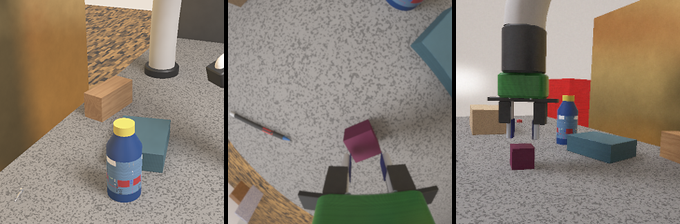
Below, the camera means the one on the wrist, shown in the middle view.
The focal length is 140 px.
Input: What distance separates the block at x=361, y=141 from the camera?
Output: 0.163 metres
Input: Would you say the pen at x=259, y=126 sits under 0.4 metres away from the camera? (Y/N)
Output: Y
Input: Is pixel x=286, y=105 farther from the camera than pixel x=257, y=207? (Y/N)
Output: N
